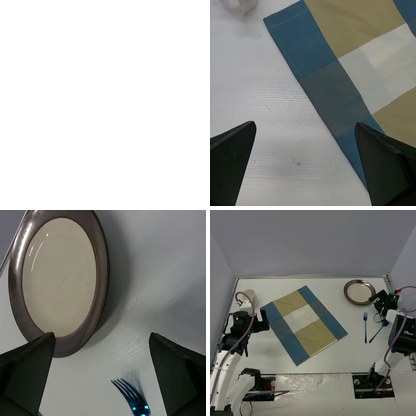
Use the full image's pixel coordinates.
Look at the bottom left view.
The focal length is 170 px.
Input: Along the approach direction, how far is the plate at pixel x=57, y=278 past the fingertips in cm?
Output: Looks like 13.6 cm.
Input: hmm, the fork tines at pixel x=133, y=396... left of my hand or right?
Output: From what I can see, right.
Input: Determine the left-right offset of the plate at pixel x=57, y=278 from the fingertips. Give it in cm.
Output: 7.1 cm to the left, approximately.
